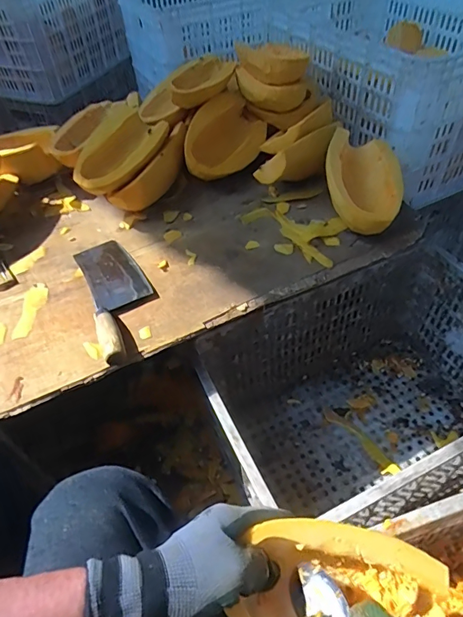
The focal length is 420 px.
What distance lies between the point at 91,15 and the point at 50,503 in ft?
3.742

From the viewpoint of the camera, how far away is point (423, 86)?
64.8cm

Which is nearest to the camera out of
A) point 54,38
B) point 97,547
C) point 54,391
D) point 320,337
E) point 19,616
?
point 19,616

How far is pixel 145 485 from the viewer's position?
38.2cm

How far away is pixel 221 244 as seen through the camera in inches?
27.07

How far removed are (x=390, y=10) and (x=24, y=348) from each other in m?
0.979

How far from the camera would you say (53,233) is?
2.391 ft

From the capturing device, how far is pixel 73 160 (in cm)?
70.5

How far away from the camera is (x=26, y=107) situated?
3.696ft

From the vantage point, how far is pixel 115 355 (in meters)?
0.544

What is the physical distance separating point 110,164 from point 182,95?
0.181 metres

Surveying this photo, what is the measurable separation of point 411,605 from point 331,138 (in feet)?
2.125

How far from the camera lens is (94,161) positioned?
0.694m

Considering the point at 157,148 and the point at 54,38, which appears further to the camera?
the point at 54,38

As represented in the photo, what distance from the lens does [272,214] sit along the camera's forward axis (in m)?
0.721

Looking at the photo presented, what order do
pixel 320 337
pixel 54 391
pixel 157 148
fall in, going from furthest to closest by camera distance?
1. pixel 320 337
2. pixel 157 148
3. pixel 54 391

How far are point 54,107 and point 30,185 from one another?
0.504 m

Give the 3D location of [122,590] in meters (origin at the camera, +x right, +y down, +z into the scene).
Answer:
(-0.070, 0.183, 0.275)

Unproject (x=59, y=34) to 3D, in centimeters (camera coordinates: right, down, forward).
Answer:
(-41.3, -66.1, 101.9)

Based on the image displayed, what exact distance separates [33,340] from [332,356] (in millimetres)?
581

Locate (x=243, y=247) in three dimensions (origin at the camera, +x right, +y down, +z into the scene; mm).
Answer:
(19, -99, 684)

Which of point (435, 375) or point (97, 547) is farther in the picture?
point (435, 375)

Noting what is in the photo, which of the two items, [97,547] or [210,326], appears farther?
[210,326]
